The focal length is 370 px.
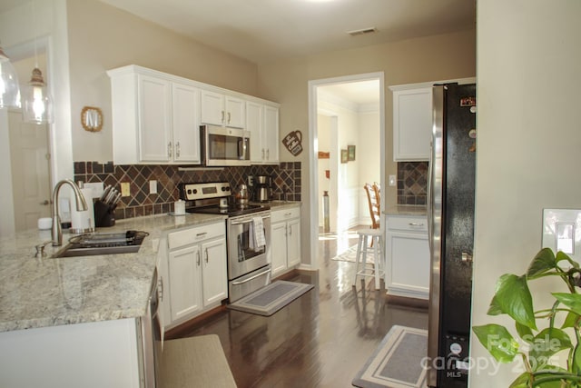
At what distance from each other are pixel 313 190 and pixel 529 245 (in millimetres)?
3935

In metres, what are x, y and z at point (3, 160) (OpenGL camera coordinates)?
(-2.82, 0.33, -3.62)

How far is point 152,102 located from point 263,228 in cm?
172

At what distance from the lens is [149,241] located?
2367 mm

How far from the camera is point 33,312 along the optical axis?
1146 millimetres

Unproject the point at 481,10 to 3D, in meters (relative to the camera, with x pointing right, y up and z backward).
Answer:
(0.52, 0.50, -1.01)

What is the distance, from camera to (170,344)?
111 inches

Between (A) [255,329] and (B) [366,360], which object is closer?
(B) [366,360]

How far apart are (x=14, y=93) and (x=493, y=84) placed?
210cm

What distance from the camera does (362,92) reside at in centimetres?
711

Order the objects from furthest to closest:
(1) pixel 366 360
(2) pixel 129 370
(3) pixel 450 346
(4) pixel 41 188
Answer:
(4) pixel 41 188 > (1) pixel 366 360 > (3) pixel 450 346 > (2) pixel 129 370

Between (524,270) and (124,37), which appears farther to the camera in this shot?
(124,37)

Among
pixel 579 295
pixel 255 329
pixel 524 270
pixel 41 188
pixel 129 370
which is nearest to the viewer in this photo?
pixel 579 295

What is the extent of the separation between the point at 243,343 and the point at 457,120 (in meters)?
2.20

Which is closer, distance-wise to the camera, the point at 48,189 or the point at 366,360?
the point at 366,360

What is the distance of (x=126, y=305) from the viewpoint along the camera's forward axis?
3.93 feet

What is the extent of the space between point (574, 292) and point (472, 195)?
1471mm

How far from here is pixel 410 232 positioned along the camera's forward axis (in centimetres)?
376

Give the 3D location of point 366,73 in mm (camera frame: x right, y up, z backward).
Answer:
(919, 1464, -4484)

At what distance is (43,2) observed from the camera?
3.01 m

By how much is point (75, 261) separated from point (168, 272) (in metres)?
1.23

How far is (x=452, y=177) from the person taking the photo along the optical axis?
215 centimetres

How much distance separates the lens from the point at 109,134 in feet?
10.4
